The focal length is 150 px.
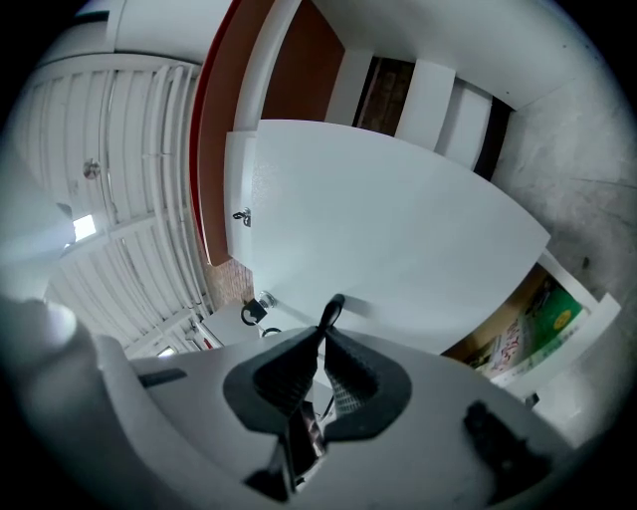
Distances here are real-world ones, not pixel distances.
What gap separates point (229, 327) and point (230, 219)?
5.067 feet

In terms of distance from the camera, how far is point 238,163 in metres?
0.257

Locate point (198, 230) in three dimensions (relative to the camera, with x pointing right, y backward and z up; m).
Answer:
(-0.310, -0.312, 0.062)

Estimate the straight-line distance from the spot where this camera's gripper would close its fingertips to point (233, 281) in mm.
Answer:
1917

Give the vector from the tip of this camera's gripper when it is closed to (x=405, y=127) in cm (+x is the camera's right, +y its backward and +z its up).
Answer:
(29.9, -28.5, 49.9)

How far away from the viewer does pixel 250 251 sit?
0.349 m

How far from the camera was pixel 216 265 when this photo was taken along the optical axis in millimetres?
387

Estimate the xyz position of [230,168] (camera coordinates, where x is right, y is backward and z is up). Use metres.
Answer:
(-0.200, -0.272, 0.189)

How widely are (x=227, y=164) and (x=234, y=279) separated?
1.677 meters

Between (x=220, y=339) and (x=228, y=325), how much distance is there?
18.5cm

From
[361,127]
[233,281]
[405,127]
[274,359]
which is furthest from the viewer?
[233,281]

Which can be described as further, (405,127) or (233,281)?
(233,281)

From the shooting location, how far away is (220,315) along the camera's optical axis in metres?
1.444

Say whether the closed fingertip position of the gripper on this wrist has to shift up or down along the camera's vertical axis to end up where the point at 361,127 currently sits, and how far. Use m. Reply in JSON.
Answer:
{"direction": "up", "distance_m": 0.639}

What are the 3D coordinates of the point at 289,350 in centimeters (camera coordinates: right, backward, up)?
(-1.8, -7.2, -5.1)

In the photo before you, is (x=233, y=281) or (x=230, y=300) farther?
(x=230, y=300)

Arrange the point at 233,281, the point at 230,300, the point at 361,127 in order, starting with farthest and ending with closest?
the point at 230,300 → the point at 233,281 → the point at 361,127

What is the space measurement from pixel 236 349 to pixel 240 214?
27.8 cm

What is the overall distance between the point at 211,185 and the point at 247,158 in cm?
11.6

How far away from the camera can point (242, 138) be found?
229 millimetres

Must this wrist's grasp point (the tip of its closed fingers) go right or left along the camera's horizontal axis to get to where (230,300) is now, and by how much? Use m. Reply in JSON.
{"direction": "left", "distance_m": 1.356}

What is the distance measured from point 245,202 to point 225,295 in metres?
2.268

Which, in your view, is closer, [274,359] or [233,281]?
[274,359]

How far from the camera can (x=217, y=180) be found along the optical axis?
285 mm

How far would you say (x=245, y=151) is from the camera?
0.238 meters

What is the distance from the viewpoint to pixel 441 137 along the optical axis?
36.1 centimetres

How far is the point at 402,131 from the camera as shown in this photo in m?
0.402
